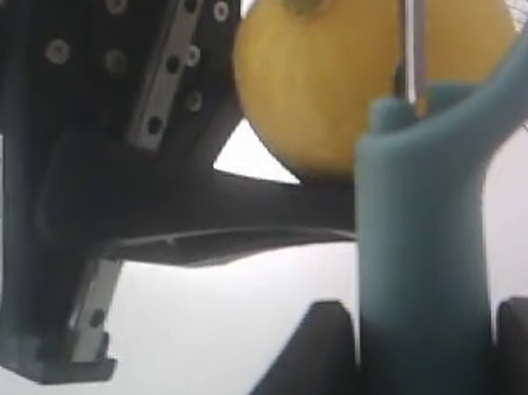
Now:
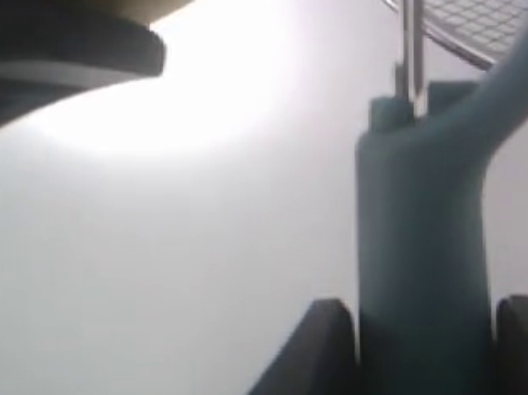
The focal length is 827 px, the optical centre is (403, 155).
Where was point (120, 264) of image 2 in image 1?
[209, 338]
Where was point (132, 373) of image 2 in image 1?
out of view
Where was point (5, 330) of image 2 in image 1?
[72, 390]
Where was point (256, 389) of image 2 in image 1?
on the gripper
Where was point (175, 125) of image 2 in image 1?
hidden
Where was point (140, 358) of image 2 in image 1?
out of view
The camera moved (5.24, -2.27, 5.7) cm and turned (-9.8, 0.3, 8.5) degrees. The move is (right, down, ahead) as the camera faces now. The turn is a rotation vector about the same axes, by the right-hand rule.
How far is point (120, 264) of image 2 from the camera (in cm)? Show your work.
In image 1: (209, 338)
Lens distortion: small
Corrected for the turn = (209, 338) rotated by (9.8, -0.3, -8.5) degrees = (228, 220)
Parallax in x = 228 - 120 = 108 px
Pixels from centre = 228 - 403 = -175 px
Depth = (focal length × move right - pixels from centre × move ahead) / parallax = (827 × 5.24 - (-175) × 5.7) / 108 = (4333.48 - (-997.5)) / 108 = 5330.98 / 108 = 49.4 cm
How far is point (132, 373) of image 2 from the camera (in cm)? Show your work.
In image 1: out of view, so can't triangulate
Depth ≈ 48.2 cm
